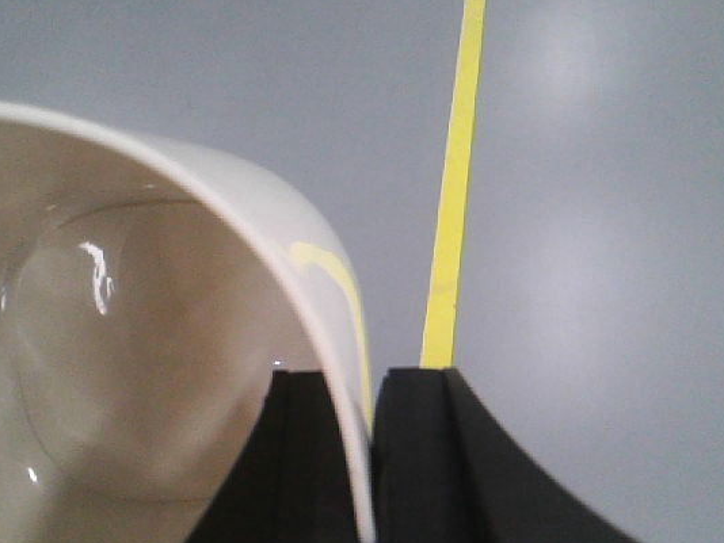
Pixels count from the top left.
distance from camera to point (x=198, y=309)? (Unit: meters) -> The camera is 0.197 meters from point (x=198, y=309).
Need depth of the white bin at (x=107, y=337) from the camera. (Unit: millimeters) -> Estimated at 199 millimeters.
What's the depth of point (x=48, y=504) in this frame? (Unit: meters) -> Depth: 0.190 meters.
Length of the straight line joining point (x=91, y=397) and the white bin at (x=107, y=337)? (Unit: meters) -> 0.017 meters or so.
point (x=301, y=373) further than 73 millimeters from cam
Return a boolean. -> True
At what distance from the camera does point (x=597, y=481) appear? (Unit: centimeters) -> Around 105.5 centimeters.
